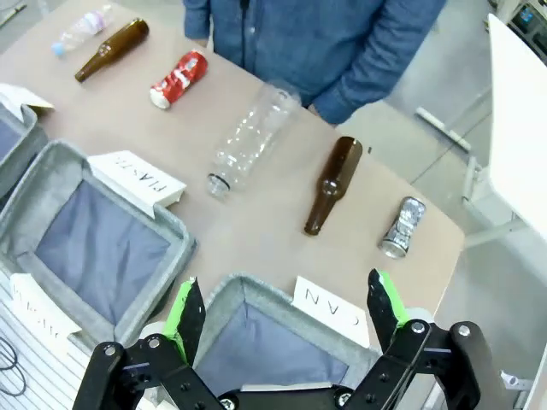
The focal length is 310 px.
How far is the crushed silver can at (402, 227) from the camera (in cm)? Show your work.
Physical span ≈ 4.2 cm
Opposite edges: (392, 222), (413, 233)
Span in the image = √((413 − 392)² + (233 − 222)²) = 24 px
Depth = focal length × physical span / span in the image = 310 × 4.2 / 24 = 54.2 cm
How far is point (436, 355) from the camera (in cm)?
8.9
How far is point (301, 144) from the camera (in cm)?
57.5
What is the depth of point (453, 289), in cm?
149.3
